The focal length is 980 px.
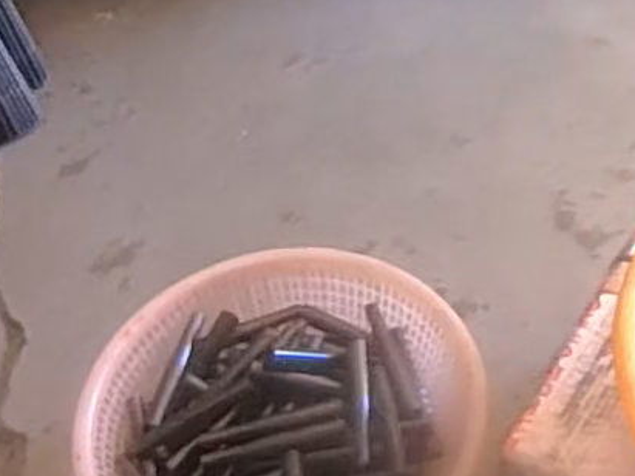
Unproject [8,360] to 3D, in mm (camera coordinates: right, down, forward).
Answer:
(-377, 151, 1225)

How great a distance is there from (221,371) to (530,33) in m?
0.797

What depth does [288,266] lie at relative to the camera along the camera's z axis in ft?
3.692

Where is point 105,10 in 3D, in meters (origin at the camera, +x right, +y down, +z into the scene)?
(-0.351, -0.379, 1.690)

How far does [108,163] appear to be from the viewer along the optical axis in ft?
4.762

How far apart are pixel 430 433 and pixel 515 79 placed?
655mm

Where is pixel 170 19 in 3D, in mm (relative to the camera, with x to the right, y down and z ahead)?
(-241, -361, 1668)

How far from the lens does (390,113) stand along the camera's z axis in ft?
4.793

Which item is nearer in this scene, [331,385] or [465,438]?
[465,438]

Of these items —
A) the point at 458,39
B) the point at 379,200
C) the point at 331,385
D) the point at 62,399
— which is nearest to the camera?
the point at 331,385

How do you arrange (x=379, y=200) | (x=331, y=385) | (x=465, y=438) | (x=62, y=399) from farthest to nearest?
1. (x=379, y=200)
2. (x=62, y=399)
3. (x=331, y=385)
4. (x=465, y=438)

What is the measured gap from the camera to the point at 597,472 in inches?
28.08

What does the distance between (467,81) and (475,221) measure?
290 millimetres

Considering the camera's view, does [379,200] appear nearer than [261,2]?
Yes

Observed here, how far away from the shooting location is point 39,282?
1.302 m

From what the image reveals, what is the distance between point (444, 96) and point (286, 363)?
1.921 ft

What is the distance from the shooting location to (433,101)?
1.470 meters

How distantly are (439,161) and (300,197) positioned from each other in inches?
7.98

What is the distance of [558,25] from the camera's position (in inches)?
60.84

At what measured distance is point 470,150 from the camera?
4.576 ft

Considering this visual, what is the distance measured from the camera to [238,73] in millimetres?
1547

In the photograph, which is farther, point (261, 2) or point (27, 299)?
point (261, 2)

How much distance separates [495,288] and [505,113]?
0.347 m
